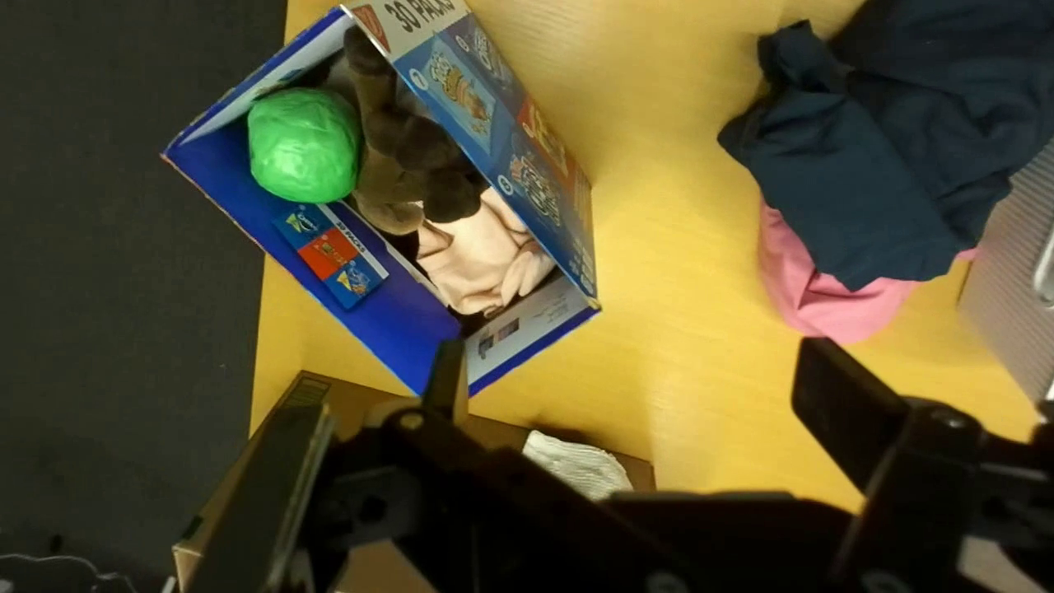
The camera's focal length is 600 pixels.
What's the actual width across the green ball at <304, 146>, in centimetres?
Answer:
6.8 centimetres
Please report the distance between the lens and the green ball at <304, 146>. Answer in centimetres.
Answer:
37.9 centimetres
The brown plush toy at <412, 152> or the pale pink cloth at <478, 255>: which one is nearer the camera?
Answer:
The brown plush toy
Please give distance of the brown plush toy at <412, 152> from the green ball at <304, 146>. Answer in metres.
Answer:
0.081 metres
